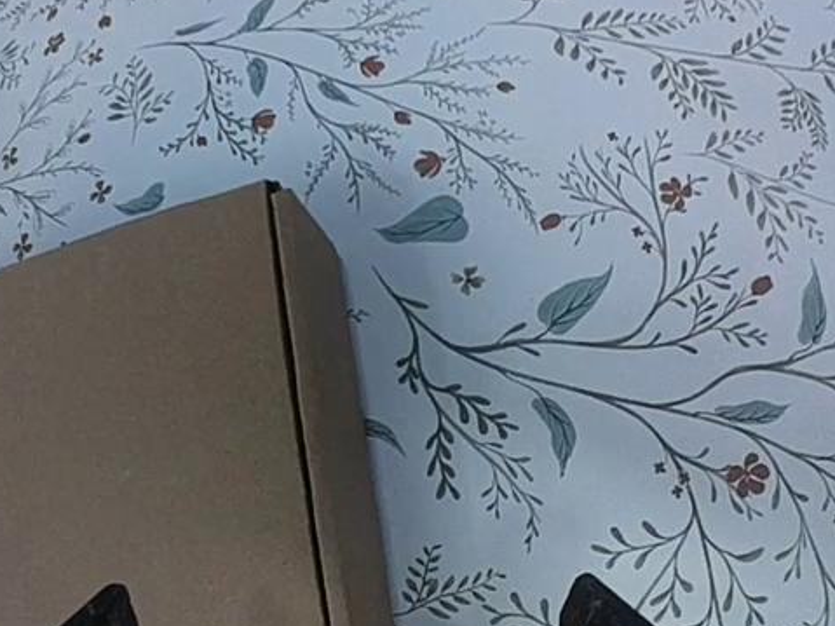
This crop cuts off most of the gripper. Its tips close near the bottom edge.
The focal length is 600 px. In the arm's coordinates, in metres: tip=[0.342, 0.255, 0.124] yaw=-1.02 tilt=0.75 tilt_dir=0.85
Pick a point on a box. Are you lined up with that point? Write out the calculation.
Box: pixel (126, 408)
Spot straight below the gripper: (431, 545)
Offset right in the picture ≈ -0.080 m
Offset up in the picture ≈ 0.044 m
Picture right, in the arm's axes = (cos(yaw), sin(yaw)) = (cos(-1.02), sin(-1.02)) = (0.523, -0.852)
Picture up, in the arm's axes = (-sin(yaw), cos(yaw)) = (0.852, 0.523)
Move = offset right × picture right + offset up × picture up = -0.080 × (0.523, -0.852) + 0.044 × (0.852, 0.523) = (-0.004, 0.091) m
New position = tip + move = (0.342, 0.255) + (-0.004, 0.091) = (0.338, 0.346) m
Distance to move = √((-0.004)² + 0.091²) = 0.091 m
Lined up (within 0.02 m)? 0.091 ≥ 0.02, so no
